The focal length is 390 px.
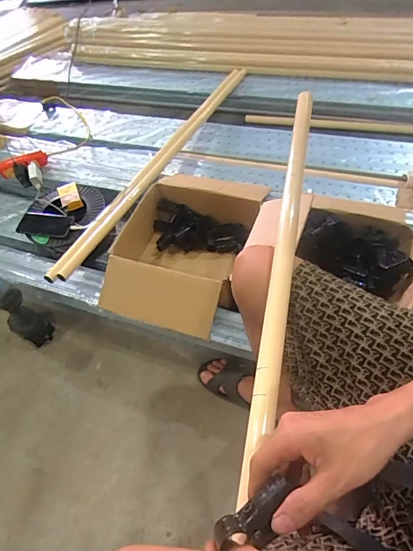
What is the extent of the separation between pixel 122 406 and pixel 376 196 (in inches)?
36.59

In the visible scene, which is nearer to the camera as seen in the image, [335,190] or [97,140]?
[335,190]

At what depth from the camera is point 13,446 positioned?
881 mm

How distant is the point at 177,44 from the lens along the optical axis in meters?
1.725

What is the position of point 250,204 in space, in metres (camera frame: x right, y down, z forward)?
(0.116, -0.186, 1.060)

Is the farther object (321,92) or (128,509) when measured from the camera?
(321,92)

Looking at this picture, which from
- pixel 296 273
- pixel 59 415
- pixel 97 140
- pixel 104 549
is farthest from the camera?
pixel 97 140

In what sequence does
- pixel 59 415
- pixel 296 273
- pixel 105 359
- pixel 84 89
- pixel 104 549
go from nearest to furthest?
pixel 296 273, pixel 104 549, pixel 59 415, pixel 105 359, pixel 84 89

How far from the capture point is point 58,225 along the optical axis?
1088mm

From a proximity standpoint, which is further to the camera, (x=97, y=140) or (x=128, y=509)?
(x=97, y=140)

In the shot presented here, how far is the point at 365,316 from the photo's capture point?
487 mm

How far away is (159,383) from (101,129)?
3.344 feet

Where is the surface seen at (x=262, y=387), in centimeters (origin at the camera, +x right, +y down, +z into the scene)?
(6.0, 12.4, 42.5)

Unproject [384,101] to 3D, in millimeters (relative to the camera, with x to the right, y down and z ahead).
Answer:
(636, -618, 1464)

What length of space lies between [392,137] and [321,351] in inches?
44.13

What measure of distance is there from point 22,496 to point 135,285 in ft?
1.715

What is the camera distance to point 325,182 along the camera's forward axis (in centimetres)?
122.6

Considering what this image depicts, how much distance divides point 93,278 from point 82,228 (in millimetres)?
155

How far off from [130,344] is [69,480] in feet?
1.172

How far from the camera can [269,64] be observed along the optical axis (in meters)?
1.605

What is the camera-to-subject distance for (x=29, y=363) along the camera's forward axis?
3.385 ft

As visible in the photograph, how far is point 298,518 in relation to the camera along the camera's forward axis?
0.302m

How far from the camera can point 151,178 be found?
1194mm
